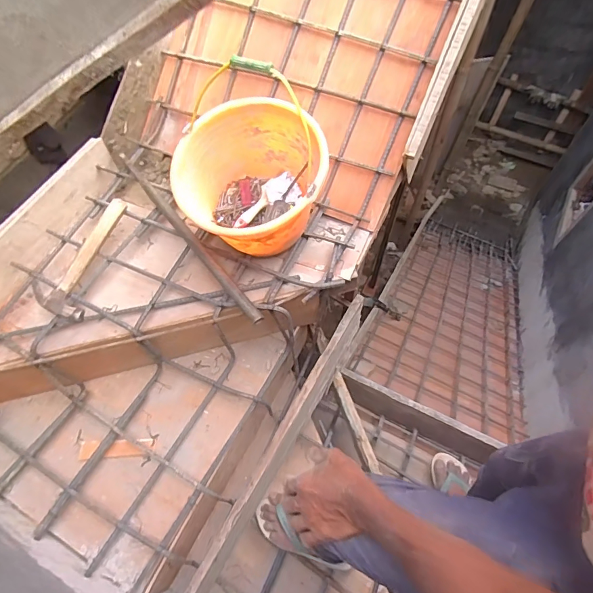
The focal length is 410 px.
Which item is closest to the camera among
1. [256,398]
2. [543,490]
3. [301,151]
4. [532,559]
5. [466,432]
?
[532,559]

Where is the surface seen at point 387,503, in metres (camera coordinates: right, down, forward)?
(0.110, 0.249, 0.496)

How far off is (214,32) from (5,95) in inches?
26.58

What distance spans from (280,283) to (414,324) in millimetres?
1289

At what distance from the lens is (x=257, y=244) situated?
2.712 ft

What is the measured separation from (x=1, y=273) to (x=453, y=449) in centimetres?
133.8

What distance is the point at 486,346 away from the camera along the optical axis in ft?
6.74

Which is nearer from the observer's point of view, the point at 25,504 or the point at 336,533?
the point at 336,533

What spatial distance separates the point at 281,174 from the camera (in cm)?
93.3

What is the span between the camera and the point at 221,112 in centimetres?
79.9

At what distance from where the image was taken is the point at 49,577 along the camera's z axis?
723mm

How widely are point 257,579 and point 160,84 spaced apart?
1.28 m

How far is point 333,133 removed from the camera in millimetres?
1002

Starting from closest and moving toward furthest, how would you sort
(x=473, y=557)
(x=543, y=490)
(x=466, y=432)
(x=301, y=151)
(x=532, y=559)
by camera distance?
(x=473, y=557)
(x=532, y=559)
(x=543, y=490)
(x=301, y=151)
(x=466, y=432)

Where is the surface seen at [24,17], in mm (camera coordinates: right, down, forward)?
(-320, -328, 484)

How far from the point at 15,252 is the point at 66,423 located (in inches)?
16.33

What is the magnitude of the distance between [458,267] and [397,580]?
2.44m

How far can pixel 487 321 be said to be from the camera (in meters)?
2.25

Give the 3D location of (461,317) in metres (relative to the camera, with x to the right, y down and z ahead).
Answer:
(0.879, 0.114, 2.196)

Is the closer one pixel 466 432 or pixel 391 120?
pixel 391 120

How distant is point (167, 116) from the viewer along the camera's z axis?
1.11m

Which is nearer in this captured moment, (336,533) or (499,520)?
(499,520)

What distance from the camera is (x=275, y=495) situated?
1044 millimetres
